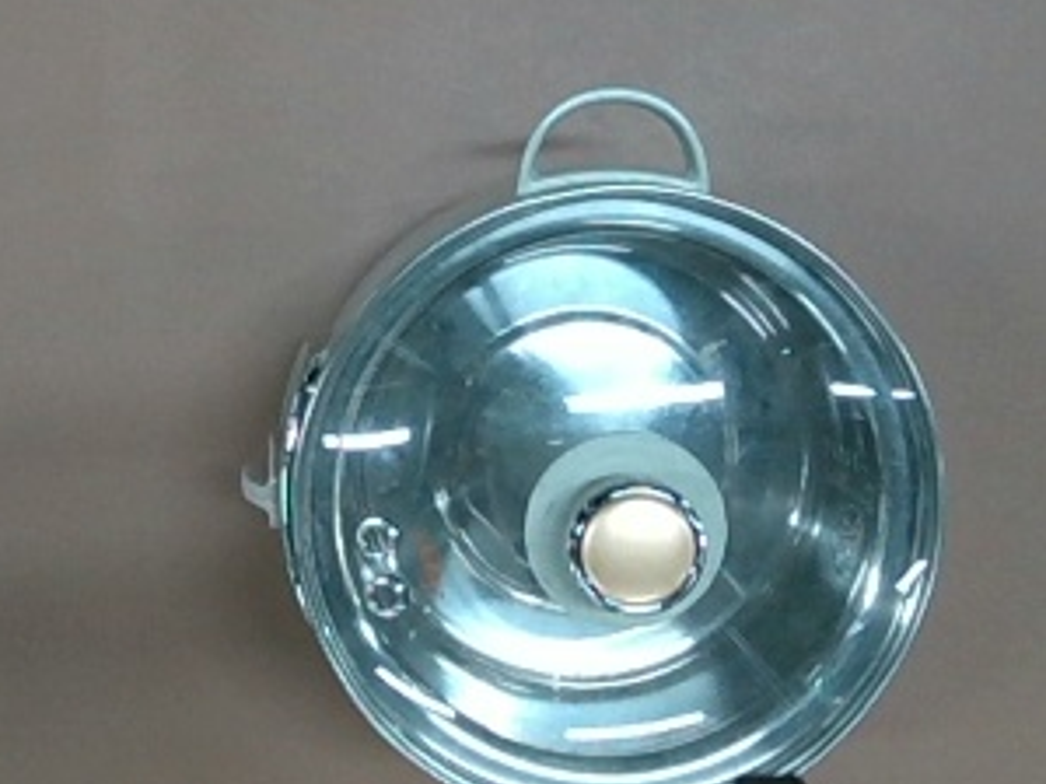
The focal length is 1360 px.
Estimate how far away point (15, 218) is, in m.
0.624
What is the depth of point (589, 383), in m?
0.596
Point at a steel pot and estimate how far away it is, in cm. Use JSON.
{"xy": [610, 519], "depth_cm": 45.1}
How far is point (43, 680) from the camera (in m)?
0.638
